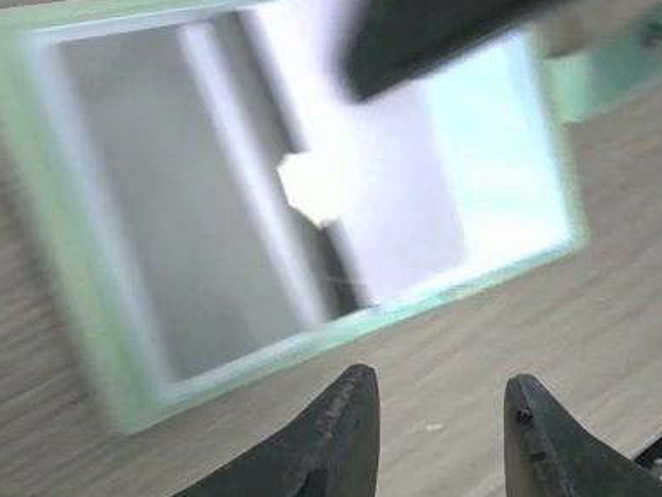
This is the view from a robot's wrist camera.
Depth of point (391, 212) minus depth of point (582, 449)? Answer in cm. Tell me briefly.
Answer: 11.9 centimetres more distance.
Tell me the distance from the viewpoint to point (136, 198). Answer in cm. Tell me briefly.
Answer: Roughly 20.0 centimetres from the viewpoint.
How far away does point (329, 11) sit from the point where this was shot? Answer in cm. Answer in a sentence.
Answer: I'd estimate 21.0 centimetres.
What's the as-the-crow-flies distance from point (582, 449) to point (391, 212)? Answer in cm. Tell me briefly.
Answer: About 12.6 centimetres, straight-line.
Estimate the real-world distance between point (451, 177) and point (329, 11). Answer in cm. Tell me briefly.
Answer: Best guess: 5.7 centimetres.
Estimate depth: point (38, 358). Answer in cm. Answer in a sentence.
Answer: It's roughly 19.3 centimetres from the lens.
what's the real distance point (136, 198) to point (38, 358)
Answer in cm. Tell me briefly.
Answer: Estimated: 4.6 centimetres.
